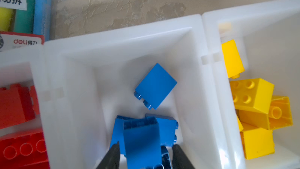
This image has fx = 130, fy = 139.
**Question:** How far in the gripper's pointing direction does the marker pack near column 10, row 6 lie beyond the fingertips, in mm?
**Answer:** 104mm

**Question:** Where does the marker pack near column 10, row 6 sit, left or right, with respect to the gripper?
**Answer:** left

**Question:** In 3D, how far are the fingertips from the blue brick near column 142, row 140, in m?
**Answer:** 0.018m

